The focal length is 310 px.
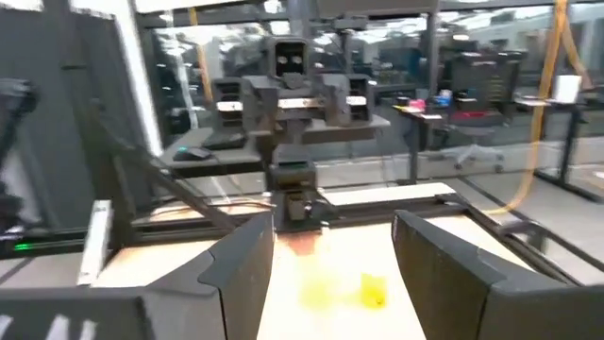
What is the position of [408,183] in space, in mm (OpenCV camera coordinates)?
(845, 115, 2572)

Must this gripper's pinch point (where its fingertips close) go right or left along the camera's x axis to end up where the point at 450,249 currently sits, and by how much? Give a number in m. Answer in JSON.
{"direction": "right", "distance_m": 0.024}

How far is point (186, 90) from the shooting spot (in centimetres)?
329.9

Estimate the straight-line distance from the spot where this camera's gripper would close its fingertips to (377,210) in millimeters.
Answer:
573

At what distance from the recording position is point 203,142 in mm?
1067

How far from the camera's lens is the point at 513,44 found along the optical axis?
10.788 feet

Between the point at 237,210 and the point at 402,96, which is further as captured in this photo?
the point at 402,96

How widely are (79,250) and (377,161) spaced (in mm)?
3135

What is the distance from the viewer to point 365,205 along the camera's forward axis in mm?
681

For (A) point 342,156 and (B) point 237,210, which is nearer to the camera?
(B) point 237,210

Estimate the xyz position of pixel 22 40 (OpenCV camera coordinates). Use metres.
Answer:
(-1.999, -0.907, 2.116)

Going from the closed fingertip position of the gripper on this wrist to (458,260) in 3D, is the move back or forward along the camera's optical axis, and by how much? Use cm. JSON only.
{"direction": "back", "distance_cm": 4.2}

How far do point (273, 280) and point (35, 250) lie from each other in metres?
0.485

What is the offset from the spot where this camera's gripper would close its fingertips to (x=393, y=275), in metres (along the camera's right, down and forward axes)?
(0.123, 0.146, 0.367)

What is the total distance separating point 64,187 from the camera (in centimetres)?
230.3

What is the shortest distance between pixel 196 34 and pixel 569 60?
3.526 m

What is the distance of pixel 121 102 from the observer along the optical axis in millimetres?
2666

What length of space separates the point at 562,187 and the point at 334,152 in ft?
6.997

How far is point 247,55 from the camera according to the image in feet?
10.452

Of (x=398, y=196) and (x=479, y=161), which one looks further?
(x=479, y=161)

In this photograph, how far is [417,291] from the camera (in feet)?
0.281

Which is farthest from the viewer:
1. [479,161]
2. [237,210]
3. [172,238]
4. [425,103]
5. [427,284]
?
[479,161]

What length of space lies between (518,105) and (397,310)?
2179 millimetres

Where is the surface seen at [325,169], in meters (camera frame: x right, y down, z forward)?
(0.187, -0.005, 3.329)

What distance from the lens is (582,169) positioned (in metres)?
2.907

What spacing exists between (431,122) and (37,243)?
2.133 meters

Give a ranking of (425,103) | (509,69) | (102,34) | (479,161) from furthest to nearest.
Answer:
(479,161) → (102,34) → (425,103) → (509,69)
